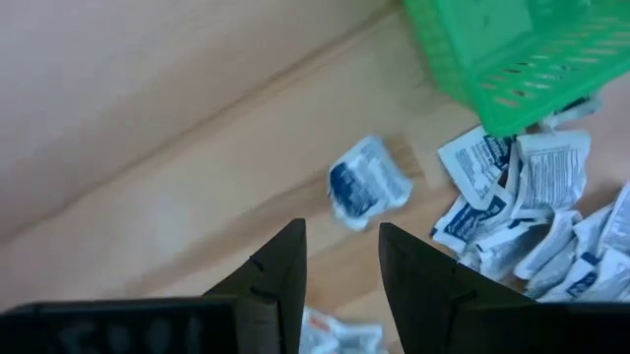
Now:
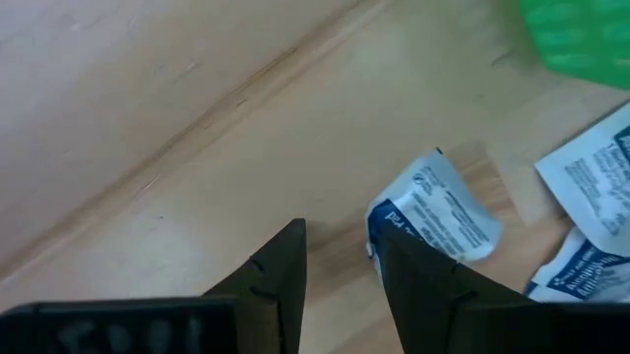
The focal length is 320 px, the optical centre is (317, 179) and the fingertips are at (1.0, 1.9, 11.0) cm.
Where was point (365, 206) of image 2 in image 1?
[328, 166]
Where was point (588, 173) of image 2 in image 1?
[467, 158]
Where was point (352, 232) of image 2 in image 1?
[319, 181]
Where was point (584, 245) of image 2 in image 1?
[466, 205]
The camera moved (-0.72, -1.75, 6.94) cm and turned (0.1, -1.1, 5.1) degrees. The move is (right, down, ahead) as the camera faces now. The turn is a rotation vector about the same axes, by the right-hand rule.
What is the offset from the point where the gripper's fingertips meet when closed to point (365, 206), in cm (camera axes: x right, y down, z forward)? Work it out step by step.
Same point in image 1: (328, 166)
Lens distortion: small
Without the rotation = (328, 166) rotated by (-0.1, 1.1, -5.1) degrees = (333, 165)
Parallax in y = 165 − 206 = -41 px
Pixels from centre = 165 − 179 = -14 px
Depth = (focal length × move down − pixels from centre × move ahead) ÷ parallax = (320 × (-1.75) − (-14) × 6.94) ÷ (-41) = (-560 − (-97.16)) ÷ (-41) = -462.84 ÷ (-41) = 11.3 cm
Right of the camera = (x − centre x) × depth ÷ focal length = (365 − 317) × 11.3 ÷ 320 = 1.7 cm
Down from the camera = (y − centre y) × depth ÷ focal length = (206 − 179) × 11.3 ÷ 320 = 1.0 cm
Offset = (right, down, depth) − fingertips = (1.7, 1.0, 11.3) − (1.0, 1.9, 11.0) = (0.7, -0.9, 0.3) cm
Is that point where the fingertips would close? maybe
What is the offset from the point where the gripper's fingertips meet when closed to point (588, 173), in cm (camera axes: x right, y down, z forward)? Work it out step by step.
Same point in image 1: (467, 158)
Lens distortion: small
Without the rotation = (467, 158) rotated by (-0.1, 1.1, -5.1) degrees = (472, 145)
Parallax in x = 472 − 588 = -116 px
Pixels from centre = 472 − 317 = 155 px
Depth = (focal length × move right − pixels from centre × move ahead) ÷ parallax = (320 × (-0.72) − 155 × 6.94) ÷ (-116) = (-230.4 − 1075.7) ÷ (-116) = -1306.1 ÷ (-116) = 11.3 cm
Right of the camera = (x − centre x) × depth ÷ focal length = (588 − 317) × 11.3 ÷ 320 = 9.6 cm
Down from the camera = (y − centre y) × depth ÷ focal length = (173 − 179) × 11.3 ÷ 320 = -0.2 cm
Offset = (right, down, depth) − fingertips = (9.6, -0.2, 11.3) − (1.0, 1.9, 11.0) = (8.6, -2.1, 0.3) cm
Is that point where the fingertips would close? no
